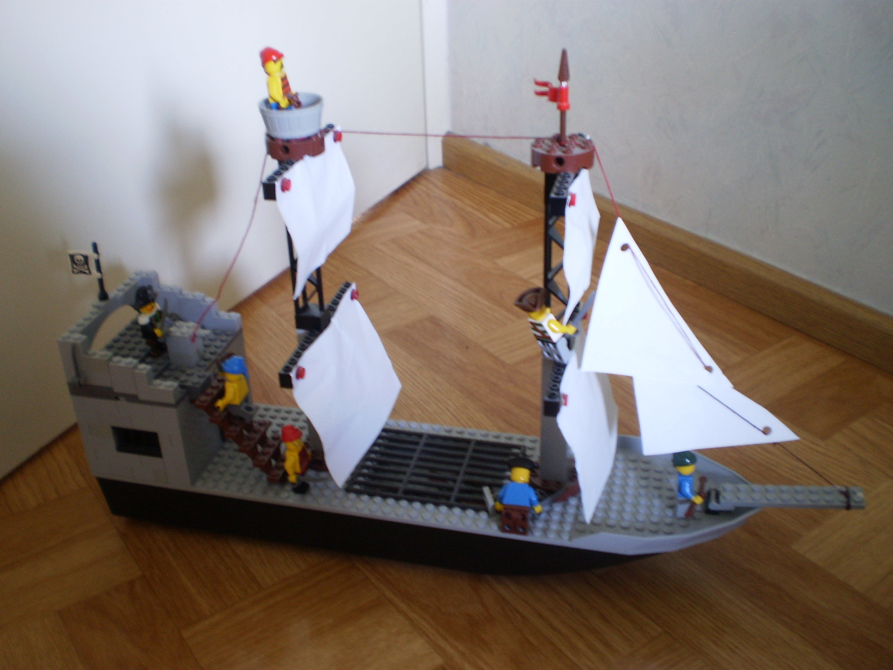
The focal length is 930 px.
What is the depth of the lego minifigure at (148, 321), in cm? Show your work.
Endpoints: (143, 286), (158, 356)
Actual size ~ 4.4 cm
Size in the image = sqrt((158 - 143)**2 + (356 - 286)**2) = 72 px
Depth = focal length * actual size / size in the image = 930 * 4.4 / 72 = 56.8 cm
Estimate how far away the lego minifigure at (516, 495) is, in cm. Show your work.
Endpoints: (514, 456), (525, 533)
Actual size ~ 4.4 cm
Size in the image = sqrt((525 - 514)**2 + (533 - 456)**2) = 78 px
Depth = focal length * actual size / size in the image = 930 * 4.4 / 78 = 52.5 cm
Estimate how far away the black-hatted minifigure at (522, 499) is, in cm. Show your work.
Endpoints: (513, 456), (525, 534)
Actual size ~ 4.3 cm
Size in the image = sqrt((525 - 513)**2 + (534 - 456)**2) = 79 px
Depth = focal length * actual size / size in the image = 930 * 4.3 / 79 = 50.6 cm
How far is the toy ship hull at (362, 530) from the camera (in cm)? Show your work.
Endpoints: (101, 487), (620, 563)
Actual size ~ 33.3 cm
Size in the image = sqrt((620 - 101)**2 + (563 - 487)**2) = 525 px
Depth = focal length * actual size / size in the image = 930 * 33.3 / 525 = 59.0 cm
